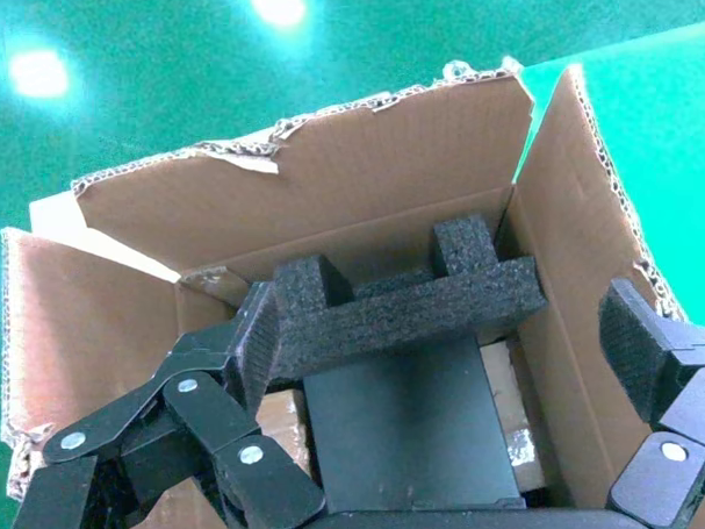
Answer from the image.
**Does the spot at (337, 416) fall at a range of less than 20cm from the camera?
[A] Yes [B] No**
B

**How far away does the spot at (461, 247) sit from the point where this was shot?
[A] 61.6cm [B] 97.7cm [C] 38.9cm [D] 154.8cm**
C

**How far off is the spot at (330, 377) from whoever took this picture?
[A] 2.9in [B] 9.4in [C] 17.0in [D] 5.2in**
C

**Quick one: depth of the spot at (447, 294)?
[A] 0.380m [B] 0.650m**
A

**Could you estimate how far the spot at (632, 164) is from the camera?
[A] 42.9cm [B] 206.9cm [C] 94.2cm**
A

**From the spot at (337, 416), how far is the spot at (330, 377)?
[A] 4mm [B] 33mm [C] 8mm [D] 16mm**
B

